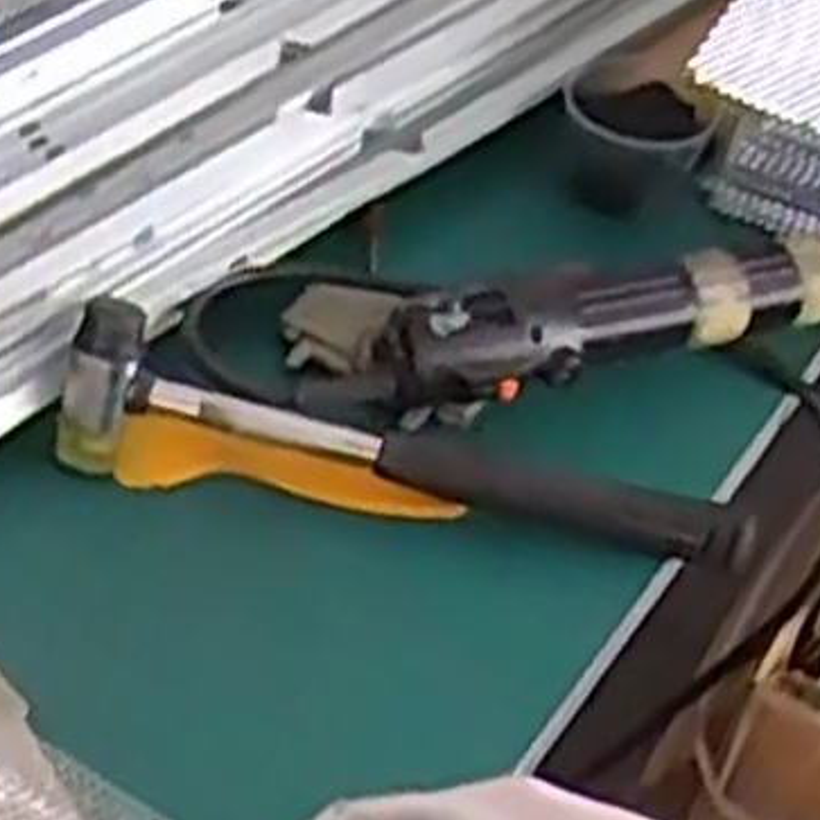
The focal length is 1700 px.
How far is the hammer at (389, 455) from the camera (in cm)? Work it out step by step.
Edge pixels: (70, 340), (738, 565)
True span across the view ~ 24.7 cm
Span in the image = sqrt((738 - 70)**2 + (565 - 340)**2) = 705 px
Distance = focal length * true span / span in the image = 1700 * 24.7 / 705 = 59.6 cm
